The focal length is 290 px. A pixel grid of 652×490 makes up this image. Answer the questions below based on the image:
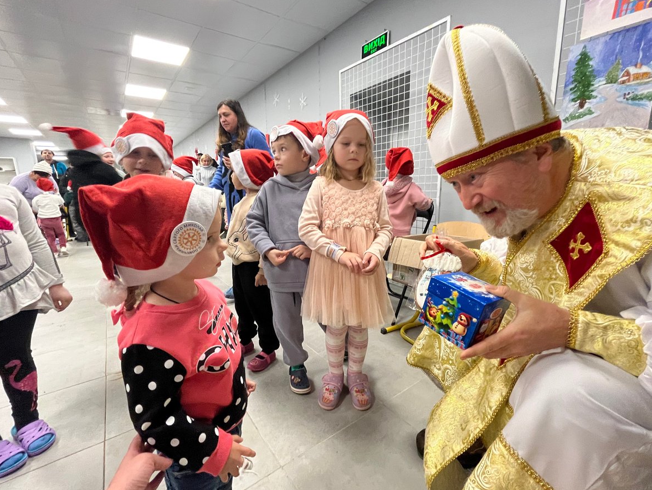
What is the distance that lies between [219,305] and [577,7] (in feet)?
7.91

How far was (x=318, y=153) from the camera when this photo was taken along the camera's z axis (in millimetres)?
1498

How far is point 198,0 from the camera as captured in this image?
285cm

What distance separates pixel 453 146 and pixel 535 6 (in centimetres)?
199

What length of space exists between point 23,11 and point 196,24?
1.71 metres

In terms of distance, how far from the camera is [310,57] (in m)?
3.91

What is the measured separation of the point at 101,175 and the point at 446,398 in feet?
4.96

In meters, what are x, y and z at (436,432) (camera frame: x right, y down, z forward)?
(0.33, 0.56, 0.87)

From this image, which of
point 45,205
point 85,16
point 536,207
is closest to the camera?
point 536,207

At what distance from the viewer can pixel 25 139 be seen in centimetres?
1067

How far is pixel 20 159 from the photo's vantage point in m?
10.7

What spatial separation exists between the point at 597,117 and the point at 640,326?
154cm

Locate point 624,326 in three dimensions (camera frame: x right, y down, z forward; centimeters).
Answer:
(59, 16, 57)

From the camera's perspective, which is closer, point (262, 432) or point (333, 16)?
point (262, 432)

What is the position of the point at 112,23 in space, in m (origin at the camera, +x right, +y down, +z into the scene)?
(-2.41, -2.50, 3.24)

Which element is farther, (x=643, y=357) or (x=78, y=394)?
(x=78, y=394)

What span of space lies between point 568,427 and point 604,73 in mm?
1835

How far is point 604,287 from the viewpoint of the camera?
661 mm

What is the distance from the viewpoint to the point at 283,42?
148 inches

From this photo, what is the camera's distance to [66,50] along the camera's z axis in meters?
3.83

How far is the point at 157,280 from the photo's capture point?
0.64 m

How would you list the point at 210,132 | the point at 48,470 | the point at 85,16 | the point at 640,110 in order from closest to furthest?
1. the point at 48,470
2. the point at 640,110
3. the point at 85,16
4. the point at 210,132

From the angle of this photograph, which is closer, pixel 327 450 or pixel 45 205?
pixel 327 450
